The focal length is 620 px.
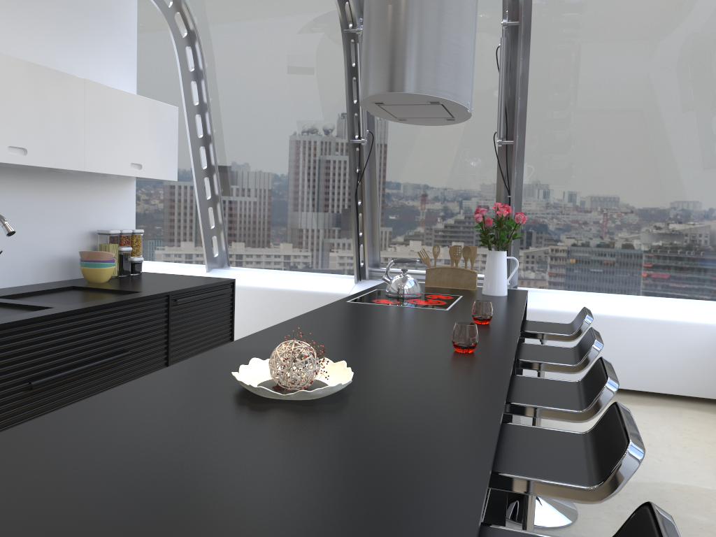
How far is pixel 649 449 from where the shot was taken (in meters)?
3.74

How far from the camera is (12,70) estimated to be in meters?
3.00

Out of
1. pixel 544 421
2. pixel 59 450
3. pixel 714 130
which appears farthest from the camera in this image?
pixel 714 130

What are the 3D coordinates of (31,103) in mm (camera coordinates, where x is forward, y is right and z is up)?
(3121, -1642, 829)

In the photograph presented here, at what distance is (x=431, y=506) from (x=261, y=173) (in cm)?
511

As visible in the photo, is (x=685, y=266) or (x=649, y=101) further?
(x=685, y=266)

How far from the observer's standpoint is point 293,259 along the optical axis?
6122mm

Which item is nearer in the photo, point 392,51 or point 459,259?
point 392,51

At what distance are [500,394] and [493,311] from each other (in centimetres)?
159

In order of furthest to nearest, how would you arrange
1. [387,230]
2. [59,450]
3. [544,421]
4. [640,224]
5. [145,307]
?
[387,230] > [640,224] > [544,421] > [145,307] > [59,450]

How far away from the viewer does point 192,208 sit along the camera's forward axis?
6.25m

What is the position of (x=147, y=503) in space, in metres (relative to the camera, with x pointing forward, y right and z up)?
(1.03, -0.35, -0.39)

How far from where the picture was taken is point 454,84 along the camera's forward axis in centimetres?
318

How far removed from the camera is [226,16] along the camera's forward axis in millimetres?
5345

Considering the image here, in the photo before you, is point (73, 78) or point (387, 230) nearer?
point (73, 78)

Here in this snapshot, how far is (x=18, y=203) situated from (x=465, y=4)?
106 inches

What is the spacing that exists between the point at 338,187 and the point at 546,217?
1867mm

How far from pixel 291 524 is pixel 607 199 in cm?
472

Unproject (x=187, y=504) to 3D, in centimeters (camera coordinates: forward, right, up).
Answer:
(103, -28, -39)

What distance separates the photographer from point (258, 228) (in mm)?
6116

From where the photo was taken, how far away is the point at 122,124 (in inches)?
149

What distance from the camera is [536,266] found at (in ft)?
17.8

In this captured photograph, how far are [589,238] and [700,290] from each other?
0.99 m
